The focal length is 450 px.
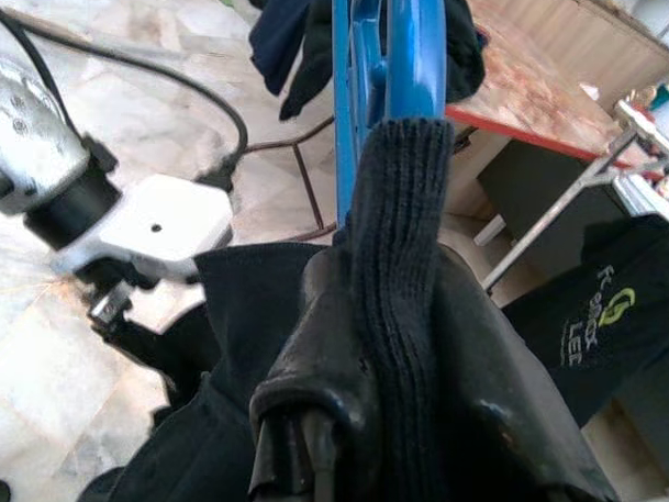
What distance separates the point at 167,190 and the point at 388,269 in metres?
0.20

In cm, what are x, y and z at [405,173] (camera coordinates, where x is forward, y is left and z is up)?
(6.2, -1.0, 1.1)

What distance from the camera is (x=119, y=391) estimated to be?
898 mm

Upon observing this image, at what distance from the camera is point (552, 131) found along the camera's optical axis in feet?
2.52

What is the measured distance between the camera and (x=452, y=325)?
0.06 m

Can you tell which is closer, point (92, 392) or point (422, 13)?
point (422, 13)

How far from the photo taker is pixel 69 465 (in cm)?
79.7

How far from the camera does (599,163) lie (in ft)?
2.62

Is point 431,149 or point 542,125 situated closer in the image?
point 431,149

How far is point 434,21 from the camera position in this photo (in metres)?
0.08

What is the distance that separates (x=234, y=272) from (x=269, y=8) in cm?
77.7

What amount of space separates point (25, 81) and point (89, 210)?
0.07 meters

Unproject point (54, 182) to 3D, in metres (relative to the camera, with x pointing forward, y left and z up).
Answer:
(0.221, 0.142, 0.034)

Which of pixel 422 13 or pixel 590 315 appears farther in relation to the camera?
pixel 590 315

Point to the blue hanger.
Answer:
(392, 40)

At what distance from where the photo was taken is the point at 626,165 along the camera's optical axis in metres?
0.85

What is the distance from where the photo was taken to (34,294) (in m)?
0.92

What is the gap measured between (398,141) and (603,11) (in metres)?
1.50
